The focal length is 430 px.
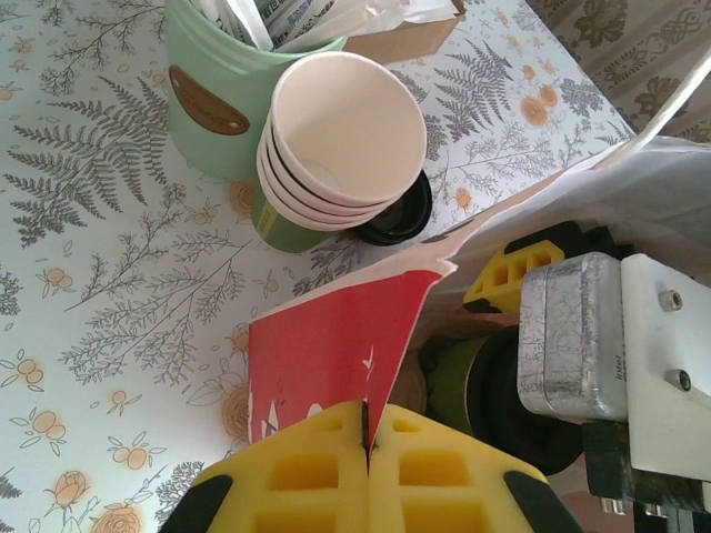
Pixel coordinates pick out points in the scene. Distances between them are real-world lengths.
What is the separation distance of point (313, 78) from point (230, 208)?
0.494ft

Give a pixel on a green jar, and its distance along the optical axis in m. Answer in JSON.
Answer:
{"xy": [211, 100], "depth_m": 0.264}

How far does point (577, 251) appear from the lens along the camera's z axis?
18.0cm

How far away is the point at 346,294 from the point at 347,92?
0.616 feet

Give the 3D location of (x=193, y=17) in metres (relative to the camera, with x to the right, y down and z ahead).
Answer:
(-0.083, -0.126, 0.215)

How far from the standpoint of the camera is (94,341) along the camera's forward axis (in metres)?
0.295

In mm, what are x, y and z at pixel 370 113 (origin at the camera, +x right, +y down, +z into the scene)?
(7, -94, 266)

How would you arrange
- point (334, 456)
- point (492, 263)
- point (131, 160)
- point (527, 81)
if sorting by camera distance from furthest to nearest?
point (527, 81) → point (131, 160) → point (492, 263) → point (334, 456)

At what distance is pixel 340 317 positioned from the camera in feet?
0.355

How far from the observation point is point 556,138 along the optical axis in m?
0.530

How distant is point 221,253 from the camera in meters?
0.342

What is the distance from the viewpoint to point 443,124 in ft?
1.527

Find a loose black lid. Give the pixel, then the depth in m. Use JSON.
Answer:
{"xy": [402, 211], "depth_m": 0.394}

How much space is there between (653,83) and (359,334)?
710mm

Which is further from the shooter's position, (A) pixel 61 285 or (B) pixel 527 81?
(B) pixel 527 81

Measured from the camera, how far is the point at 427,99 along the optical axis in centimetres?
46.5

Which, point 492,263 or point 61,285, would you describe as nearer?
point 492,263

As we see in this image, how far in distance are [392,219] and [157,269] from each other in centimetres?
19.7

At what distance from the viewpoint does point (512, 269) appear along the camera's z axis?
20.7cm

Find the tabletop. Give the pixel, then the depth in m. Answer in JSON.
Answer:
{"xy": [111, 278], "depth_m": 0.309}
